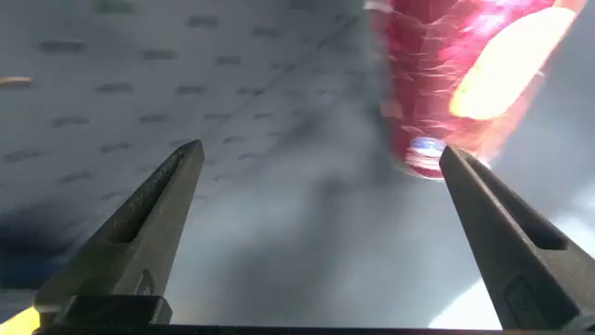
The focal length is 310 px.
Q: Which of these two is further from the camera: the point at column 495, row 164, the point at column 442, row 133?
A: The point at column 495, row 164 is more distant.
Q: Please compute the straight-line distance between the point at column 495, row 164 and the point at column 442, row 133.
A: My estimate is 7.2 centimeters.
